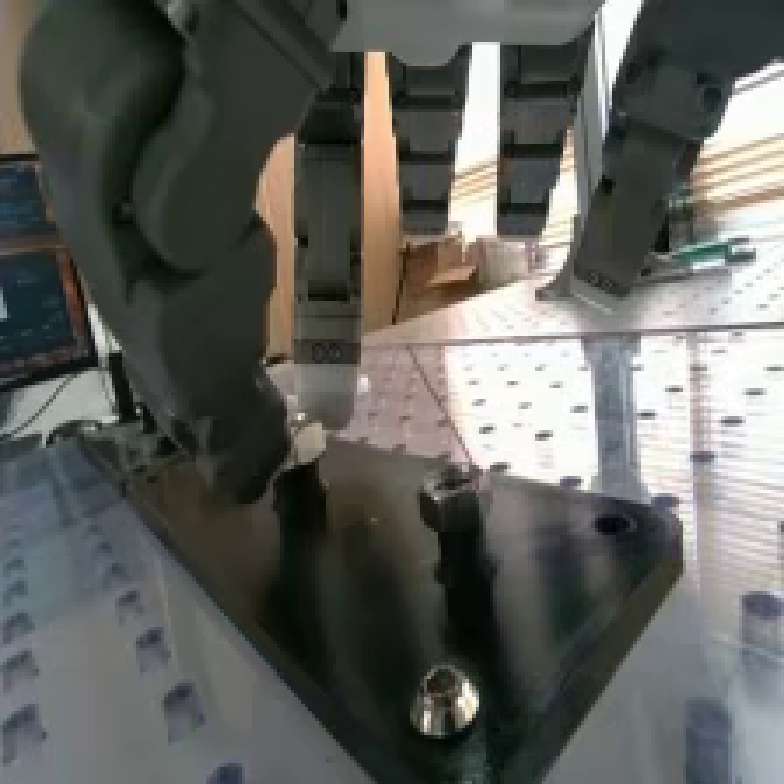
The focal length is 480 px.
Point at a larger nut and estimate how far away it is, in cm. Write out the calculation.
Pixel: (453, 498)
Endpoints: (421, 498), (488, 498)
Span in pixels = 488 - 421 = 67 px
True span ≈ 1.2 cm
Depth = focal length * true span / span in pixels = 480 * 1.2 / 67 = 8.6 cm
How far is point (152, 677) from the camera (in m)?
0.097
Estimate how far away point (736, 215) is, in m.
2.036
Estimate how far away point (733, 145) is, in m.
2.005
